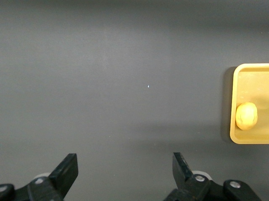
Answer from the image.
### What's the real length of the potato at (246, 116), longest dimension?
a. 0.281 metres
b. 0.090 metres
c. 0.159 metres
b

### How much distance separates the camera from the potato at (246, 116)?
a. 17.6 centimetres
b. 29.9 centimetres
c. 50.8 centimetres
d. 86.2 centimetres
c

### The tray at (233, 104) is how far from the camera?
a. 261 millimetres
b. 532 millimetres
b

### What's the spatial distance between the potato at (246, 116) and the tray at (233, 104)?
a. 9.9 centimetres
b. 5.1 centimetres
b

